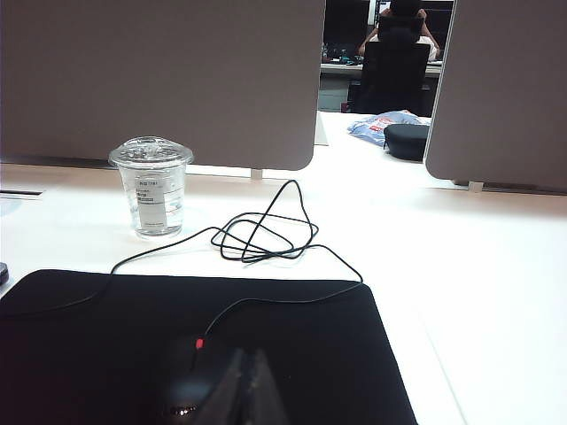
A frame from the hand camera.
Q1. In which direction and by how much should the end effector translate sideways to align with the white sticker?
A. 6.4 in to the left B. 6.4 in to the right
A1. A

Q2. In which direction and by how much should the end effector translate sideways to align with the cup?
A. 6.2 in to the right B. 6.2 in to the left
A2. B

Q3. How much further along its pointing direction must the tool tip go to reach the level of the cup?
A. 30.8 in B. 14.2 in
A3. B

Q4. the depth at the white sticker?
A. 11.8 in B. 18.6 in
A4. B

